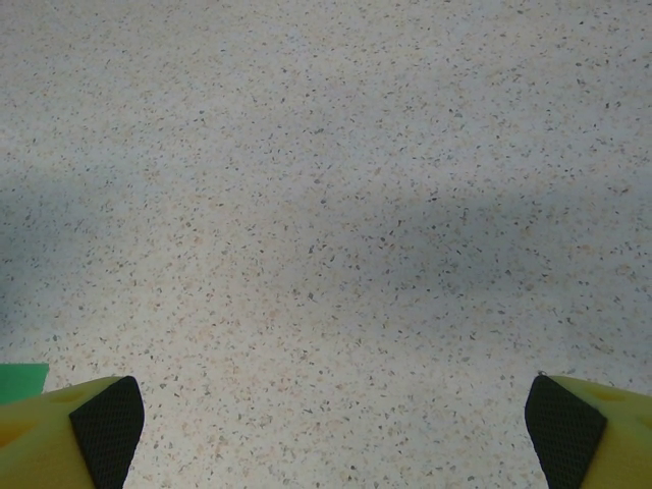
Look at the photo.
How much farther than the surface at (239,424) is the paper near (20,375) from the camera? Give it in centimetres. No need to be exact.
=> about 4 cm
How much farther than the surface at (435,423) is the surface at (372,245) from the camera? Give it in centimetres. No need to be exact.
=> about 5 cm
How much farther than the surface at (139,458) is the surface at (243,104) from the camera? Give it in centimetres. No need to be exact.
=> about 9 cm
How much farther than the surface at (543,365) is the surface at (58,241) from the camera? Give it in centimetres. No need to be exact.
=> about 10 cm
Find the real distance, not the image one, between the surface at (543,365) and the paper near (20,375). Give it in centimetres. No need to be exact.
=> about 34 cm
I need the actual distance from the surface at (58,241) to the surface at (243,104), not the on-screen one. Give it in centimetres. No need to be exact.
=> about 19 cm
